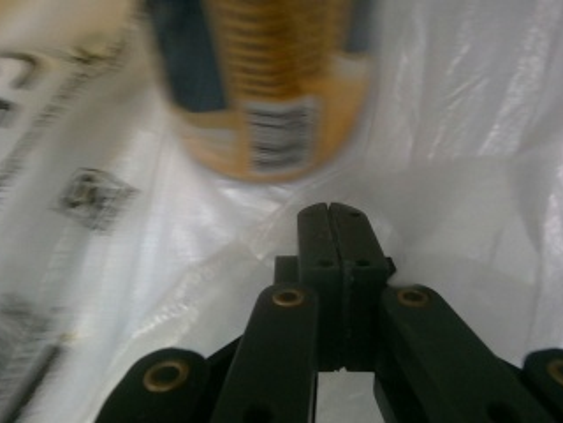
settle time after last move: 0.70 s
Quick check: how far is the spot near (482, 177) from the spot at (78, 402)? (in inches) 4.9
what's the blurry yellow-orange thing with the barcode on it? looks like a can
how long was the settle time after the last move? 0.70 s
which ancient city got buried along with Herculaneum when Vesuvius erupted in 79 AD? Pompeii
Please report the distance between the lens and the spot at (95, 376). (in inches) 3.3
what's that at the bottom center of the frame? It's the black two-fingered gripper, with its jaws closed.
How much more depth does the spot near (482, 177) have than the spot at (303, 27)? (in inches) 2.0
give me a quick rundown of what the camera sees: A closed black gripper points into the scene over crinkled, whitish translucent plastic. A yellow-orange can-like container with a barcode and dark patches is ahead of it. Dark printing shows on the plastic at left, and much of the image is blurry.
